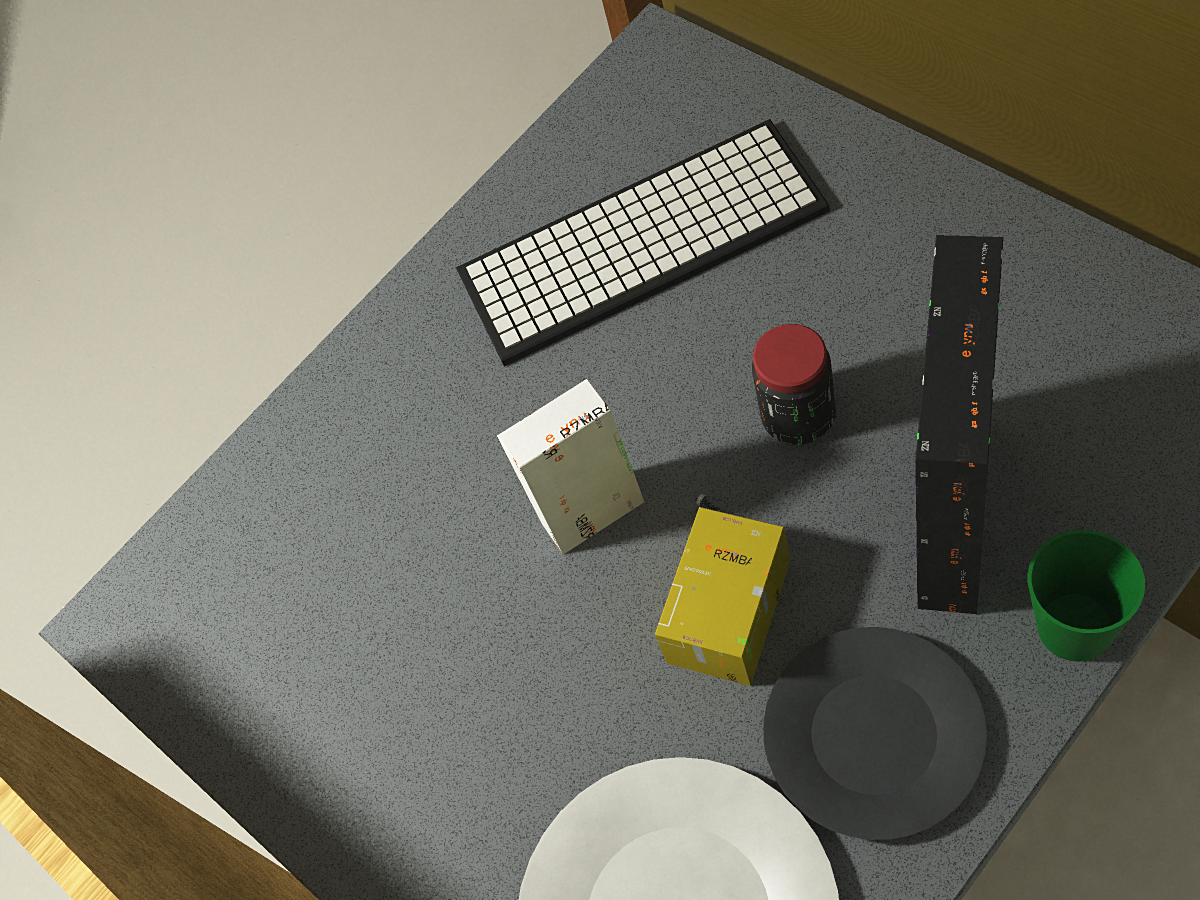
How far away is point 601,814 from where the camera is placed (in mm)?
1232

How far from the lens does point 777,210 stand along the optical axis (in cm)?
148.3

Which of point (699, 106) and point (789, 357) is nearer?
point (789, 357)

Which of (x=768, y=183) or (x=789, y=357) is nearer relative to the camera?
(x=789, y=357)

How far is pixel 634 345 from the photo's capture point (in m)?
1.460

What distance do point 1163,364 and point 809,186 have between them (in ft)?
1.247

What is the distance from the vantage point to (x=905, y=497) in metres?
1.329

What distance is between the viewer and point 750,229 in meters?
1.479

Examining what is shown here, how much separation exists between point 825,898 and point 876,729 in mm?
146

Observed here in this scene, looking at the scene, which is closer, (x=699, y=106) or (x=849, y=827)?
(x=849, y=827)

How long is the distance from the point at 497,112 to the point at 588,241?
1298 millimetres

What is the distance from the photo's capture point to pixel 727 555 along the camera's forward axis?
4.129 ft

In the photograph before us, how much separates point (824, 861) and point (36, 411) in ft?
6.156

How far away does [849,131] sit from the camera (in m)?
1.535

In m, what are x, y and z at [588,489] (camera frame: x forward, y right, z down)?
(1.304, -0.010, 0.034)

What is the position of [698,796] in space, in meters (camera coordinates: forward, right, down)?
(1.225, 0.080, 0.283)

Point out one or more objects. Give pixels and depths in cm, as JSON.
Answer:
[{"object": "keyboard", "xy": [640, 241], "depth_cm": 149.7}, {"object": "box", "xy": [956, 421], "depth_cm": 105.0}]

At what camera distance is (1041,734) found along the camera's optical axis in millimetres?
1208
